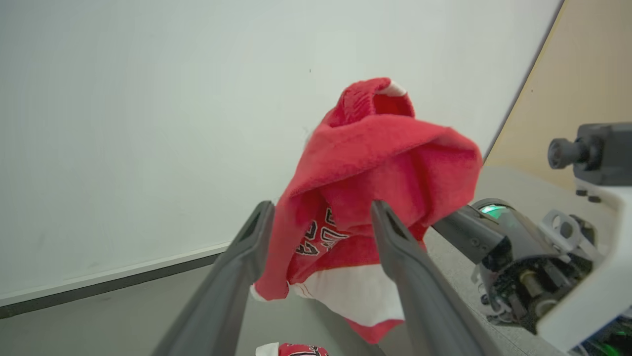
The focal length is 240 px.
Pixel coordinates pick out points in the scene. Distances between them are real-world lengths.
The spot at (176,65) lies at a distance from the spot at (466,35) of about 1.048 m.
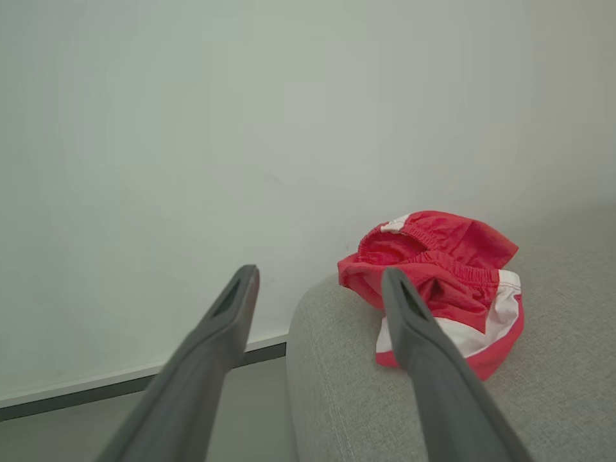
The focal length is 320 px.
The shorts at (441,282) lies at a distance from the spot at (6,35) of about 0.680 m.
